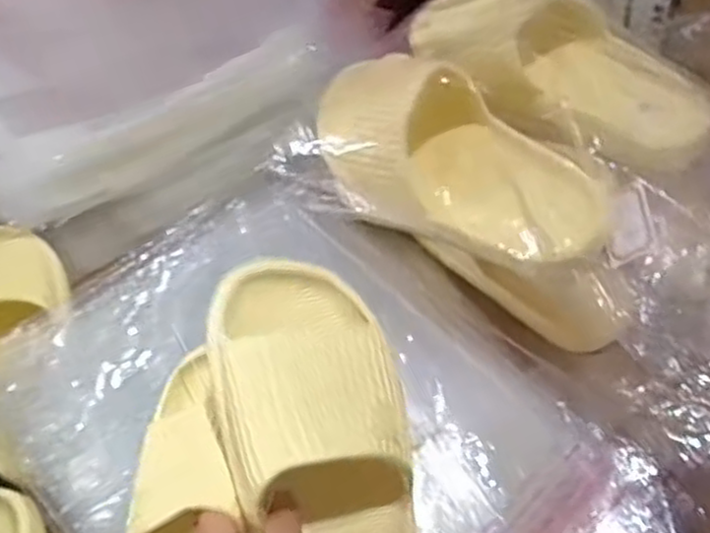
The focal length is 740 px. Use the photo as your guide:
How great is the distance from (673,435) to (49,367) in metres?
0.470

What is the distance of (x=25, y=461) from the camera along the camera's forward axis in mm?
543

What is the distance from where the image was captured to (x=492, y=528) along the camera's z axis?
1.601 ft

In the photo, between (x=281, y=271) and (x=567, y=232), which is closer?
(x=281, y=271)

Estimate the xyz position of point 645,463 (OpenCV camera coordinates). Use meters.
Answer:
(0.206, 0.139, 0.497)

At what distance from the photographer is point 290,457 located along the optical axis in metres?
0.363

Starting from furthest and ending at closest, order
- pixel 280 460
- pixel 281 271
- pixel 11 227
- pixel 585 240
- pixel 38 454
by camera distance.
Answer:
pixel 11 227, pixel 38 454, pixel 585 240, pixel 281 271, pixel 280 460

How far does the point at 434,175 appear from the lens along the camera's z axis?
0.528 metres

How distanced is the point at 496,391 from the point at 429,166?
0.165 m

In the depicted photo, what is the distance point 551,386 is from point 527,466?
63mm

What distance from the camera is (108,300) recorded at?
62.1 cm

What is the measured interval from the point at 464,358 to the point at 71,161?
384 millimetres

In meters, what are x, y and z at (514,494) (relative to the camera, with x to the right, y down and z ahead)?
(0.111, 0.157, 0.493)

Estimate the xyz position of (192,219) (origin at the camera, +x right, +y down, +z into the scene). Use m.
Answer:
(-0.134, -0.037, 0.655)

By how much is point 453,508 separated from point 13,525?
12.23 inches

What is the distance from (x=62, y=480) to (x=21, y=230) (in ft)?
0.868

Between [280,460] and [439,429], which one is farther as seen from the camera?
[439,429]

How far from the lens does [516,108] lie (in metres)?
0.569

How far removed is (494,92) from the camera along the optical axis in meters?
0.574

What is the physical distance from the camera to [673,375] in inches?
21.20

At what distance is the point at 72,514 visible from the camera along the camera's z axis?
524 mm

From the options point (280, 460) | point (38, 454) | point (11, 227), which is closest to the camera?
point (280, 460)

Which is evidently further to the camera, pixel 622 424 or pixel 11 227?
pixel 11 227
